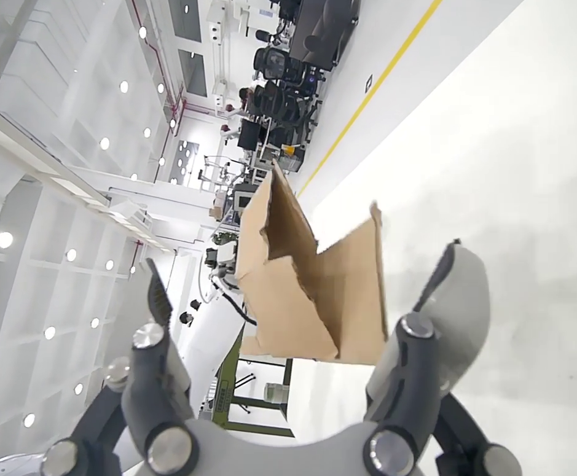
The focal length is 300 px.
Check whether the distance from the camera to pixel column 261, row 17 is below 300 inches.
Yes.

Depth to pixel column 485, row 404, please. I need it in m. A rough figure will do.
It's about 0.22 meters away.

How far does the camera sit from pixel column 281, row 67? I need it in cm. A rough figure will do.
Close to 327 centimeters.

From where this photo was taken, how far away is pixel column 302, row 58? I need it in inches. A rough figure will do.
The camera is 114 inches from pixel column 302, row 58.

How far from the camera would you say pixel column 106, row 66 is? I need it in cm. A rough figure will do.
Depth: 533 centimeters.

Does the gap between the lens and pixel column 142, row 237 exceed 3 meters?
Yes.

